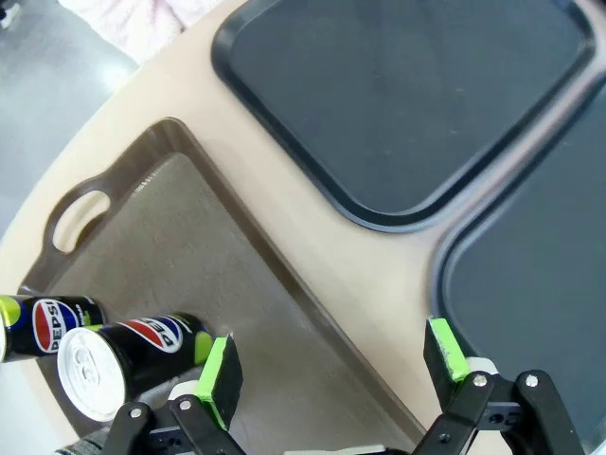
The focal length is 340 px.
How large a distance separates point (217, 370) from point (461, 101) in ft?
0.829

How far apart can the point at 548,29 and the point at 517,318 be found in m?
0.273

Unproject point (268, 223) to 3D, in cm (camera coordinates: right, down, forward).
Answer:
(-2.6, -0.7, 25.9)

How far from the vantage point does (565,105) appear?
0.731 ft

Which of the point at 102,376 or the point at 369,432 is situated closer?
the point at 102,376

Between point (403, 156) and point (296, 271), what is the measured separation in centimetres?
11.7

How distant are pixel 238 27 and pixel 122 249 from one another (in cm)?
23.3

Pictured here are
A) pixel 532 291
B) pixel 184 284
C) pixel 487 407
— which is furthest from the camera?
pixel 184 284

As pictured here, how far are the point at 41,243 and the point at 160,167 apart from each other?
7.29 inches

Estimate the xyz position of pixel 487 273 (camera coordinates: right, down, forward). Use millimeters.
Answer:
(135, 30, 225)

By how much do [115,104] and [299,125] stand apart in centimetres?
20.3

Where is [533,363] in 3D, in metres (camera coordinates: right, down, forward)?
(0.179, 0.102, 0.210)

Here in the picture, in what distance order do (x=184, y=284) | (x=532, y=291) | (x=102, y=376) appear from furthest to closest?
1. (x=184, y=284)
2. (x=532, y=291)
3. (x=102, y=376)

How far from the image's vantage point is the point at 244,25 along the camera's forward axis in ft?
0.928

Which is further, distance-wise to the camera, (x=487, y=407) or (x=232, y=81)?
(x=232, y=81)

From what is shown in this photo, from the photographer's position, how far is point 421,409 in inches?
8.82

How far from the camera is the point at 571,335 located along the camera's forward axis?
0.206 metres

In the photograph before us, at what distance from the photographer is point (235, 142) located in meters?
0.272

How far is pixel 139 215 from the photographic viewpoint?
0.279m

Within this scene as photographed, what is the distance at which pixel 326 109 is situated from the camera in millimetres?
259

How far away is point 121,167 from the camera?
270 millimetres

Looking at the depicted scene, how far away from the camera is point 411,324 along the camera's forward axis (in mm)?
233
